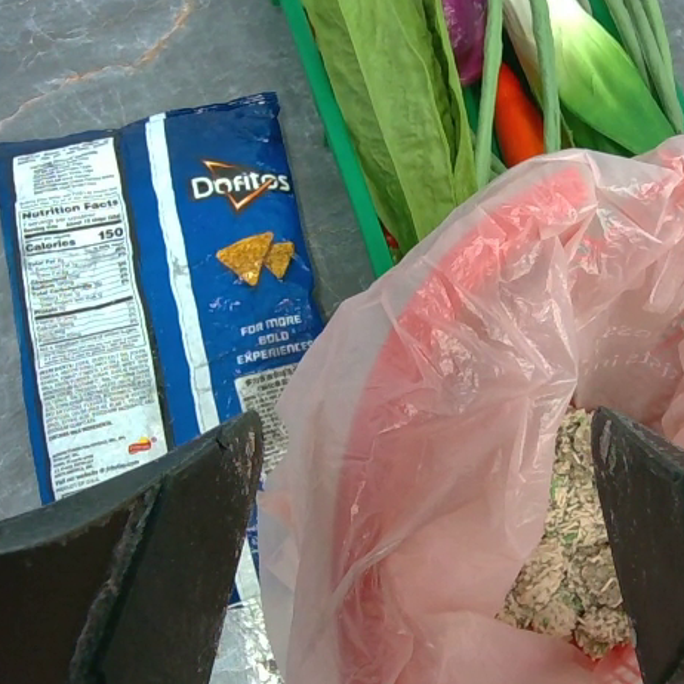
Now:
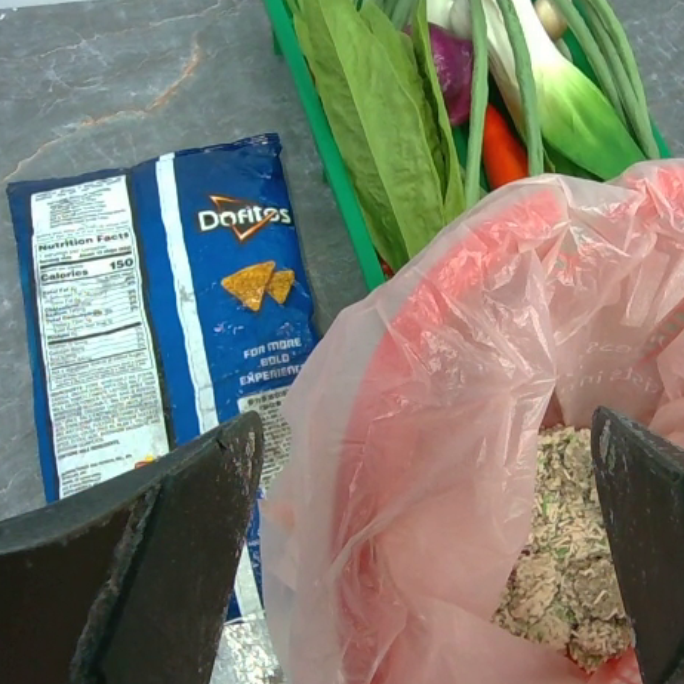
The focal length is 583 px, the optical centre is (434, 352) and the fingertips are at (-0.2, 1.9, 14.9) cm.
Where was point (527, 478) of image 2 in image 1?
[542, 482]
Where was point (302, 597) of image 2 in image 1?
[300, 624]
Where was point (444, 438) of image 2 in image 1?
[456, 448]
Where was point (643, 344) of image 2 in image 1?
[664, 328]
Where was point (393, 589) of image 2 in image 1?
[398, 616]
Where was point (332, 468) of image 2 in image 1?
[333, 486]
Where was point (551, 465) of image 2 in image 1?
[560, 449]
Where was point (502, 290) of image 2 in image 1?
[521, 281]
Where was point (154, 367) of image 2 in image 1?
[147, 345]
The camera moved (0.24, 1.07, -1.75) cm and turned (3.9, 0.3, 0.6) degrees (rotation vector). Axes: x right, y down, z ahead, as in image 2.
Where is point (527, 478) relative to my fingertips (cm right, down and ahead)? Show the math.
In image 1: (542, 482)
Lens distortion: small
With the camera's turn undone = (542, 482) rotated by (-3.9, -0.3, -0.6) degrees = (542, 523)
Shift in y = 523 − 478 = 45 px
Pixels from centre = 523 − 352 = 171 px
Depth = (focal length × move down − pixels from centre × move ahead) / shift = (583 × 1.07 − 171 × (-1.75)) / 45 = (623.81 − (-299.25)) / 45 = 923.06 / 45 = 20.5 cm
Right of the camera = (x − centre x) × depth / focal length = (527 − 434) × 20.5 / 583 = 3.3 cm
Down from the camera = (y − centre y) × depth / focal length = (478 − 352) × 20.5 / 583 = 4.4 cm
From the fingertips = (right, down, depth) − fingertips = (3.3, 4.4, 20.5) − (-0.2, 1.9, 14.9) = (3.5, 2.5, 5.6) cm
Between the fingers? no
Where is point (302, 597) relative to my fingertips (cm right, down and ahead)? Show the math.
In image 1: (300, 624)
Lens distortion: small
With the camera's turn undone = (300, 624) rotated by (-3.9, -0.3, -0.6) degrees = (295, 676)
Shift in y = 676 − 597 = 79 px
Pixels from centre = 676 − 352 = 324 px
Depth = (focal length × move down − pixels from centre × move ahead) / shift = (583 × 1.07 − 324 × (-1.75)) / 79 = (623.81 − (-567)) / 79 = 1190.81 / 79 = 15.1 cm
Right of the camera = (x − centre x) × depth / focal length = (302 − 434) × 15.1 / 583 = -3.4 cm
Down from the camera = (y − centre y) × depth / focal length = (597 − 352) × 15.1 / 583 = 6.3 cm
From the fingertips = (right, down, depth) − fingertips = (-3.4, 6.3, 15.1) − (-0.2, 1.9, 14.9) = (-3.2, 4.4, 0.2) cm
Between the fingers? no
